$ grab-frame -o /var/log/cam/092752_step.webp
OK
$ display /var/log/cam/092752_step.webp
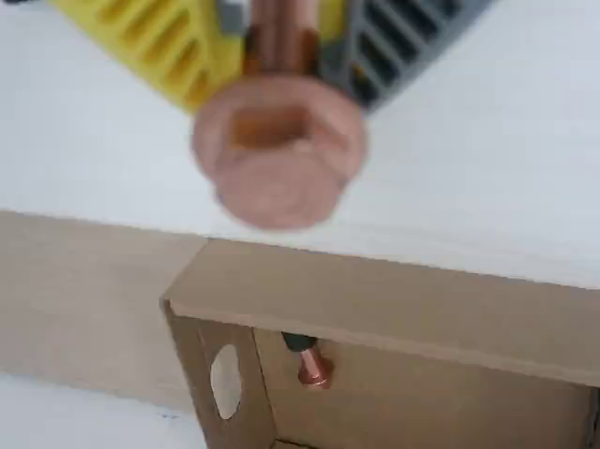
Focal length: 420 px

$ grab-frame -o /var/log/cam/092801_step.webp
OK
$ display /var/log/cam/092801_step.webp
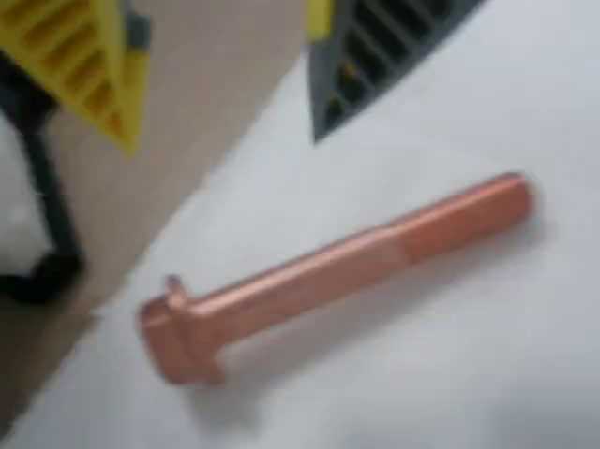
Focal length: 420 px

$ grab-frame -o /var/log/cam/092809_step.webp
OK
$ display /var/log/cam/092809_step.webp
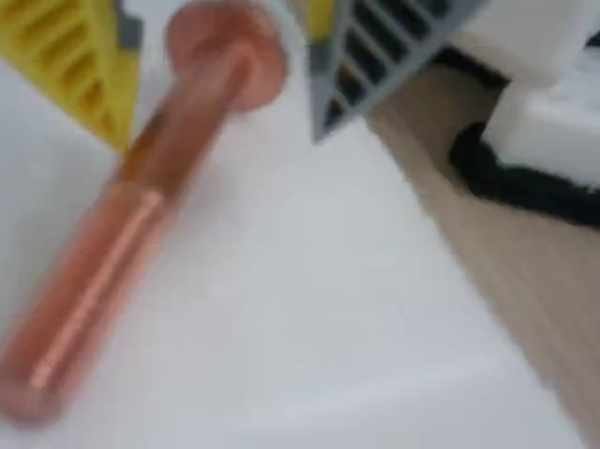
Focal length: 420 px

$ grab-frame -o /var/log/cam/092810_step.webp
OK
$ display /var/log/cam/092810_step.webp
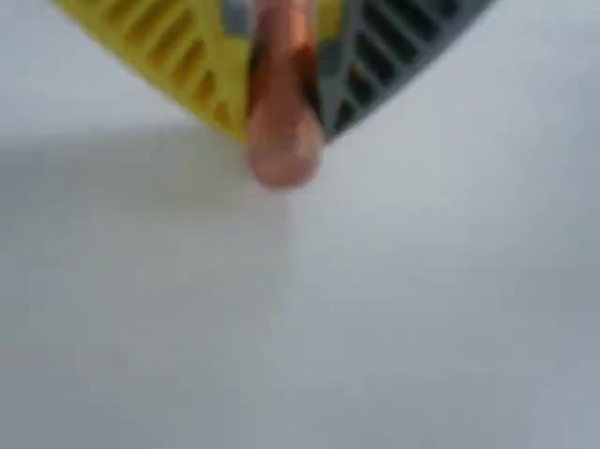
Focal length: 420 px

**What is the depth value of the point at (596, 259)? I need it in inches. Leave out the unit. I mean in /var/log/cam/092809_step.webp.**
6

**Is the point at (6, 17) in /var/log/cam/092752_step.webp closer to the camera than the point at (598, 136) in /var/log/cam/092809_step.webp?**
no

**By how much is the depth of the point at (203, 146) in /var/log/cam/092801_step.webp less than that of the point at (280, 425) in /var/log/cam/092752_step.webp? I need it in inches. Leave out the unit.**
5

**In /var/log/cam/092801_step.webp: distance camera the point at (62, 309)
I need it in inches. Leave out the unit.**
8

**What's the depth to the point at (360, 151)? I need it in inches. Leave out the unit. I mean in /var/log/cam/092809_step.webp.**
5

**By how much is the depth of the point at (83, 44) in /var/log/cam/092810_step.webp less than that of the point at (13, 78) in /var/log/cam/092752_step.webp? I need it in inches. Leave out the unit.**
3

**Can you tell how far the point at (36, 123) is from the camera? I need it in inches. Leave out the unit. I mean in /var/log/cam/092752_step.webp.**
8

